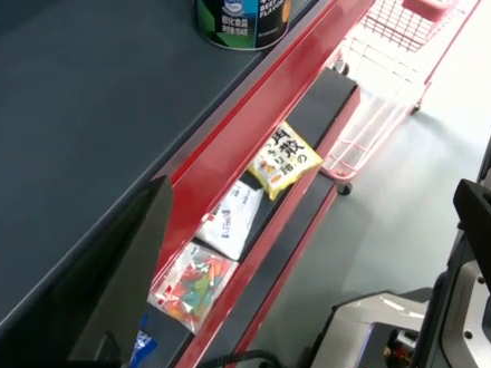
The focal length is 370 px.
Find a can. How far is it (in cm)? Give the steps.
Location: (240, 23)
Edges: (198, 25), (288, 25)
Span in the image = 288 - 198 = 90 px
Actual span ≈ 6.2 cm
Depth = focal length × actual span / span in the image = 370 × 6.2 / 90 = 25.5 cm
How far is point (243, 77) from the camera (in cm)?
23.7
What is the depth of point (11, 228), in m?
0.17
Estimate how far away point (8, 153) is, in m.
0.19
